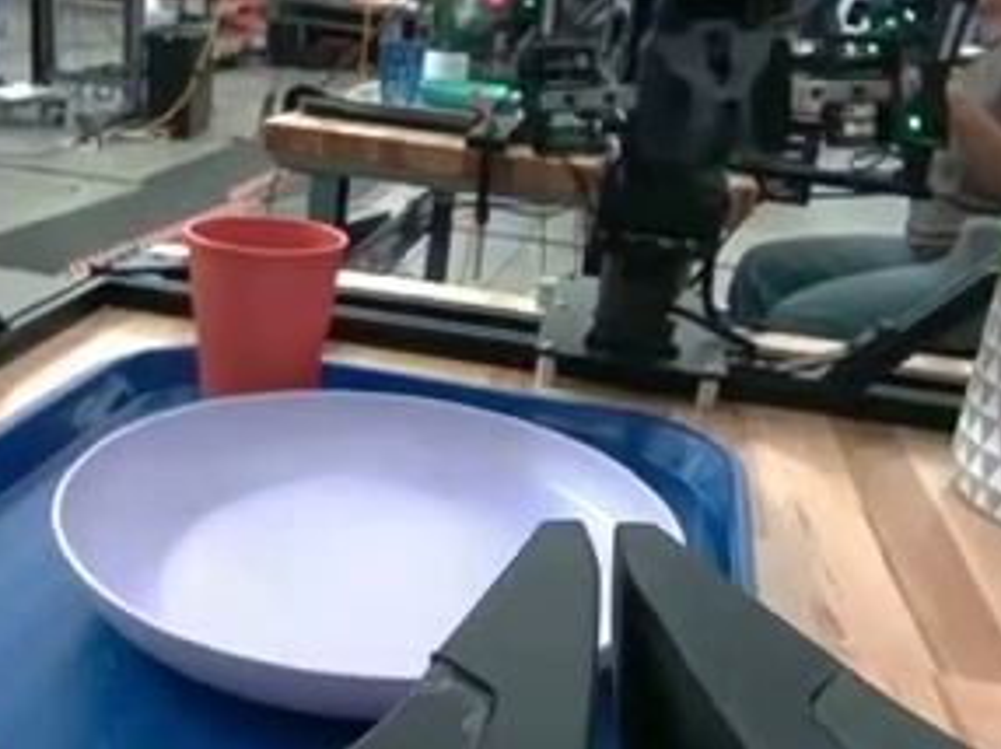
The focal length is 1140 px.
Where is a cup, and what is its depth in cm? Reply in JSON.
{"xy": [264, 257], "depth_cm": 52.6}
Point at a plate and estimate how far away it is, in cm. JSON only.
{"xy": [288, 526], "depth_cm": 48.4}
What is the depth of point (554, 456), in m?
0.512
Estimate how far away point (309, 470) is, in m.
0.517
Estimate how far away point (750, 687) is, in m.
0.073
